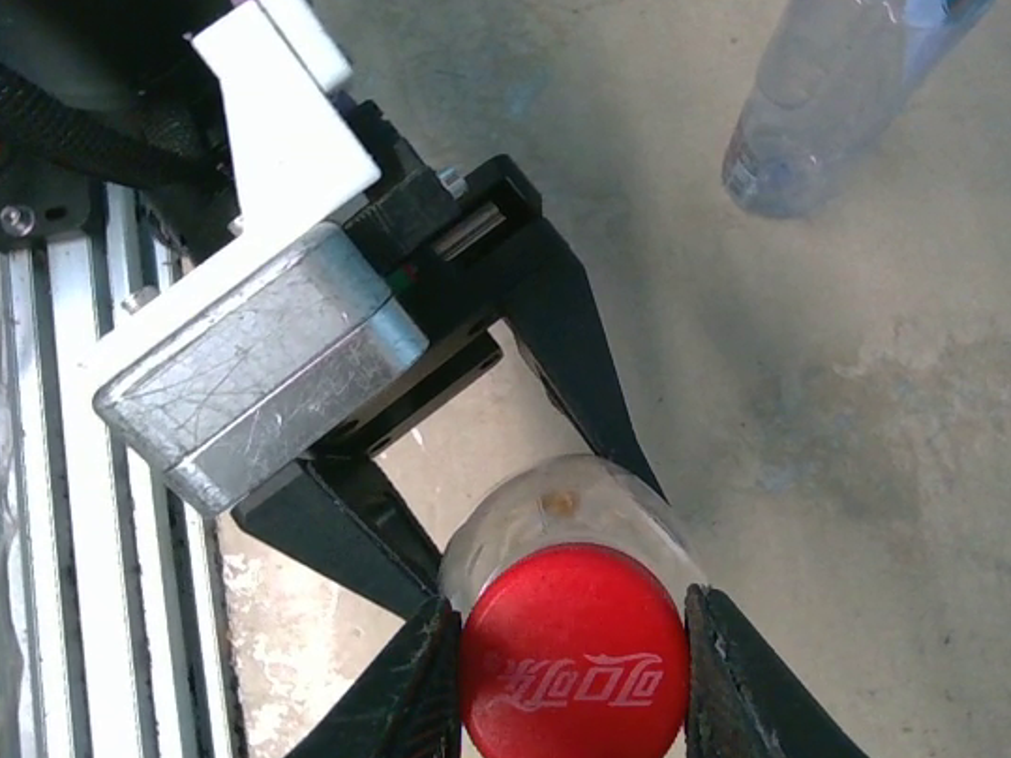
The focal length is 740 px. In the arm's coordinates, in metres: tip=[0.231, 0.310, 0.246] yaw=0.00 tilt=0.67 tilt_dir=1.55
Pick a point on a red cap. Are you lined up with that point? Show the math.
Red cap: at (574, 651)
Spot straight below the gripper: (576, 631)
Error right in the picture ≈ 0.000 m
Error up in the picture ≈ -0.002 m
Picture right, in the arm's axes = (cos(yaw), sin(yaw)) = (cos(0.00), sin(0.00)) = (1.000, 0.000)
Picture up, in the arm's axes = (-sin(yaw), cos(yaw)) = (0.000, 1.000)
Move = error right × picture right + error up × picture up = 0.000 × (1.000, 0.000) + (-0.002) × (0.000, 1.000) = (0.000, -0.002) m
Target = tip + move = (0.231, 0.310) + (0.000, -0.002) = (0.231, 0.308) m
Distance to move = √(0.000² + (-0.002)²) = 0.002 m
Lined up (within 0.02 m)? 0.002 < 0.02, so yes
